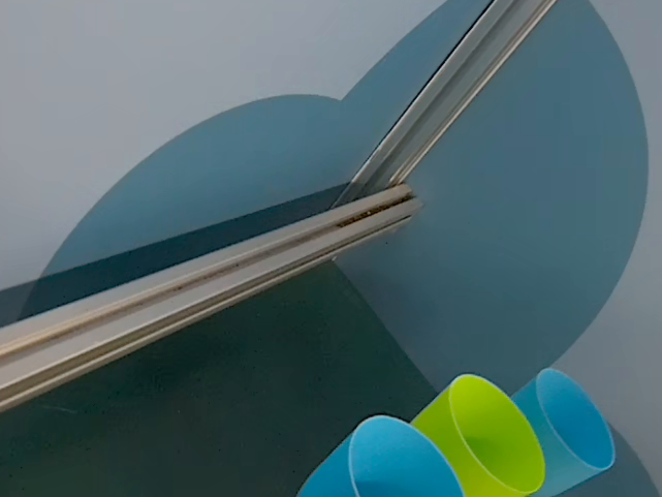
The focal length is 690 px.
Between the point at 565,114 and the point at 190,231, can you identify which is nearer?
the point at 190,231

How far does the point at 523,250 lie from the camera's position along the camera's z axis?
28.71 inches

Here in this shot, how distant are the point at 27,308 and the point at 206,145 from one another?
15.3 cm

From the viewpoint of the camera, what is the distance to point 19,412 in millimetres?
424

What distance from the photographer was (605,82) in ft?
2.186

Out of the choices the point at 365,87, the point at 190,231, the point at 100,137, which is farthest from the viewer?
the point at 365,87

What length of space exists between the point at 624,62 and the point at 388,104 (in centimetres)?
20.3

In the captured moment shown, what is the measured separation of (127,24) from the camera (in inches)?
12.85

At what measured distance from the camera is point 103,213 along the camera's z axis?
43.6 cm

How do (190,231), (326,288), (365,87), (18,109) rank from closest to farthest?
(18,109)
(190,231)
(365,87)
(326,288)

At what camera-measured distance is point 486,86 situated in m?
0.717

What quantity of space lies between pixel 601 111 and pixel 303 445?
0.388m

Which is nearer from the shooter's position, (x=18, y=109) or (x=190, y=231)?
(x=18, y=109)

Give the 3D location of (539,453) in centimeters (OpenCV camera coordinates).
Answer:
(14.0, 13.2, 46.2)

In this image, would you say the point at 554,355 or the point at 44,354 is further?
the point at 554,355

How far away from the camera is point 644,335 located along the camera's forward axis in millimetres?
686

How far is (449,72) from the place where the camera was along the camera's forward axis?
27.90 inches

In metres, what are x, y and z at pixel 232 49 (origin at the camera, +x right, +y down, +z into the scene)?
(-0.056, -0.097, 0.410)

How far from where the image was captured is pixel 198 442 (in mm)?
496

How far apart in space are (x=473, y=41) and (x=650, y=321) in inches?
11.64

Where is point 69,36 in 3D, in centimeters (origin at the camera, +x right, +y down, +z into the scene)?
(-10.9, -7.8, 30.3)

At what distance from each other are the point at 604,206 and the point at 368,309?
0.800 feet

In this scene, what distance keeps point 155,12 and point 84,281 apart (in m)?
0.209
